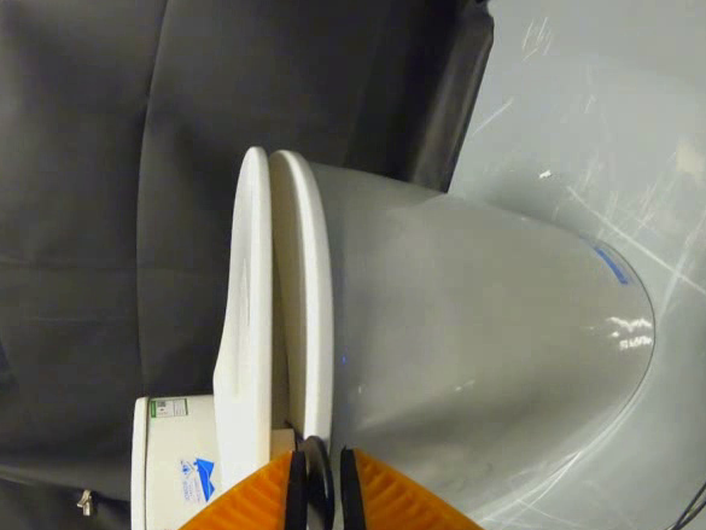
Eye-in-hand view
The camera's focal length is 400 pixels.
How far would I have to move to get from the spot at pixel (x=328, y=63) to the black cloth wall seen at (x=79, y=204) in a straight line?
approx 52.5 centimeters
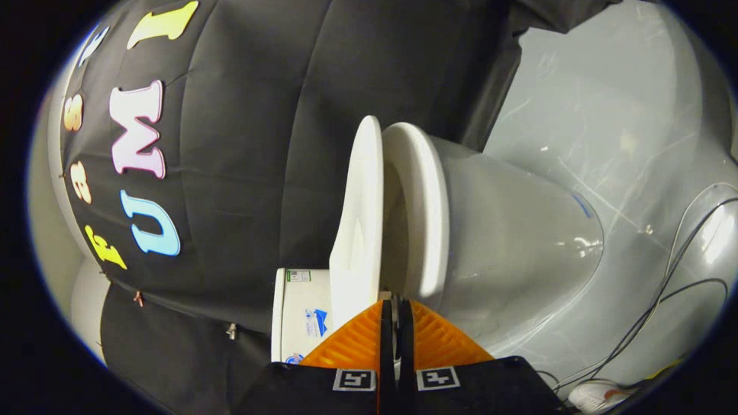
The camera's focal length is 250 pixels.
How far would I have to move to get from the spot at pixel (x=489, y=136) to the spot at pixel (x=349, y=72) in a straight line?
approx 48.3 centimeters
